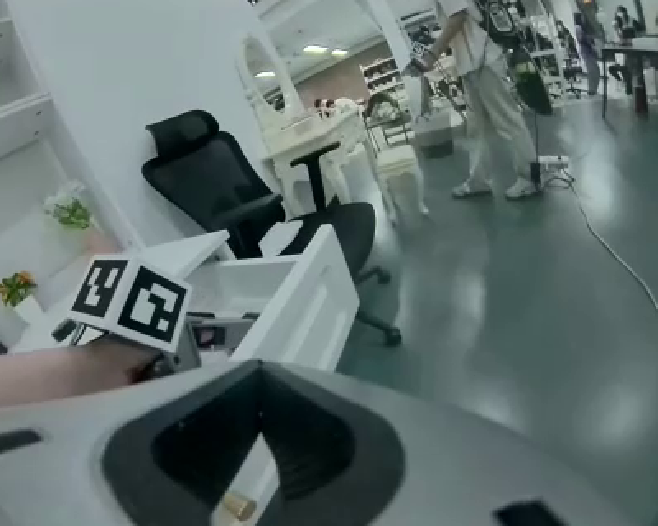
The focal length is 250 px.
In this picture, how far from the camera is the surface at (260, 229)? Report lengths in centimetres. Approximately 112.3 centimetres.
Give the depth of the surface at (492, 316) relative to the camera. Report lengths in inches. Approximately 38.3 inches.
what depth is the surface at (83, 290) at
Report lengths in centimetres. Approximately 14.1 centimetres.
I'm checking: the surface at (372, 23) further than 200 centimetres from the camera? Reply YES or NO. YES.
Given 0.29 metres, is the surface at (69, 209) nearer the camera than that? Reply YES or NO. NO.
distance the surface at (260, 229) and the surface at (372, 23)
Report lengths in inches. Approximately 169.1 inches.
